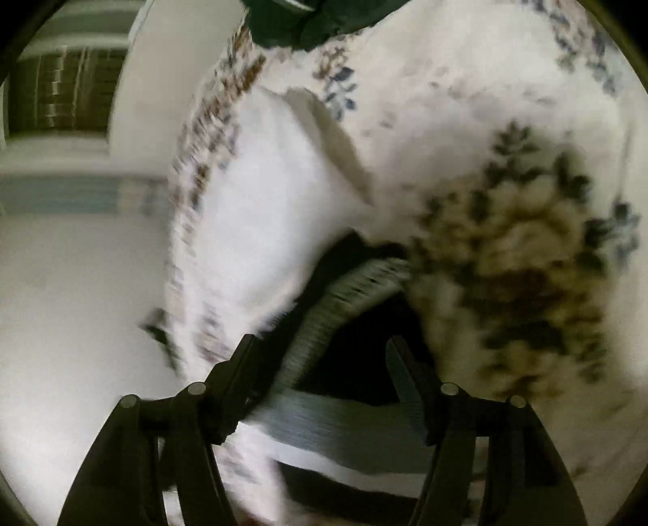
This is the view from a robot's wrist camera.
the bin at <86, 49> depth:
No bin in this image
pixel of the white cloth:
<259, 194>
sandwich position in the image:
Not in view
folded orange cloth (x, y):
No folded orange cloth visible
